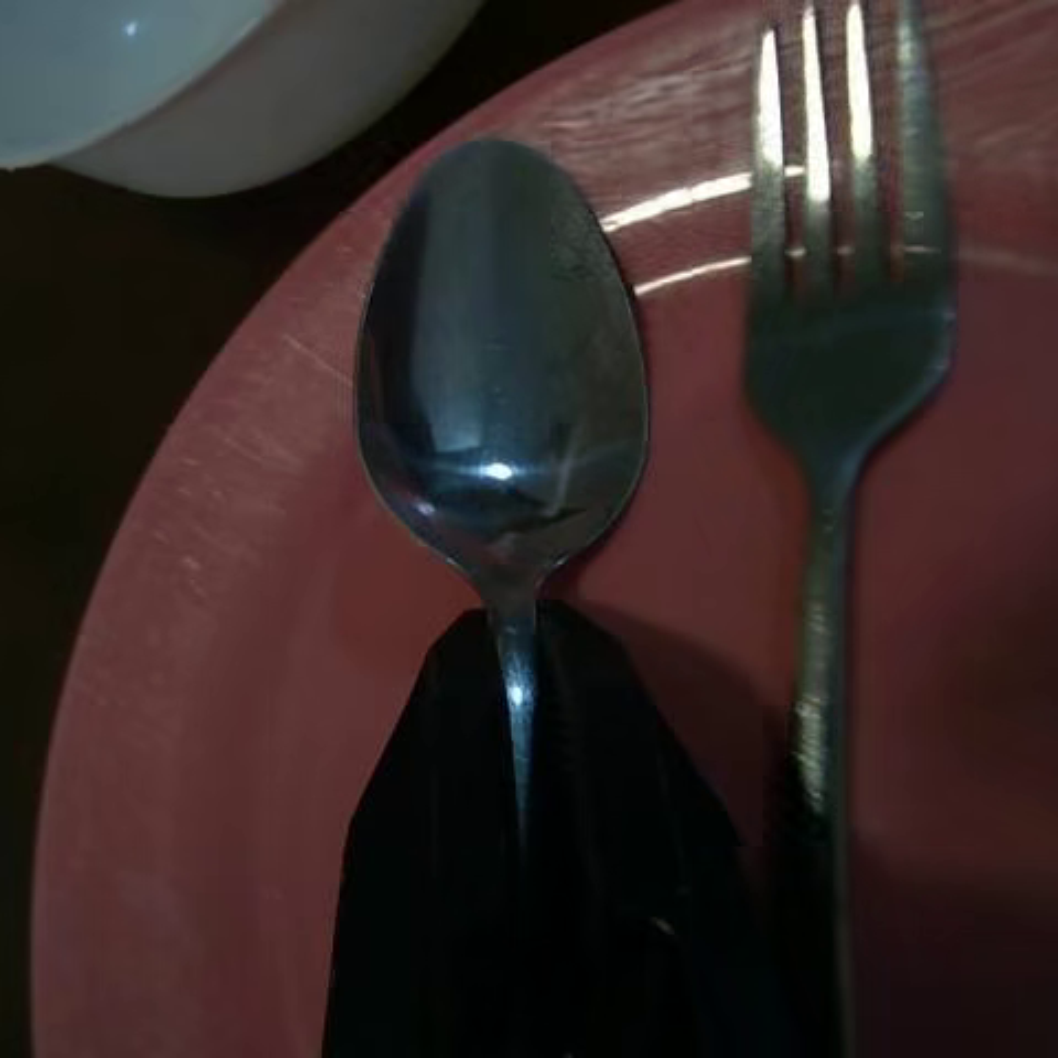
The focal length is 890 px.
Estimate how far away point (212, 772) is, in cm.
12.9
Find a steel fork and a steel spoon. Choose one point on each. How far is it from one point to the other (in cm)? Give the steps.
Steel fork: at (847, 307), depth ≈ 9.5 cm
Steel spoon: at (499, 375), depth ≈ 11.0 cm
Gap across the image ≈ 3.6 cm
Depth gap = 11.0 − 9.5 = 1.5 cm
Straight-line distance = √(gap across the image² + depth gap²) = √(3.6² + 1.5²) = 3.9 cm
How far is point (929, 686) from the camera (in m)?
0.084
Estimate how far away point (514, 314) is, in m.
0.111
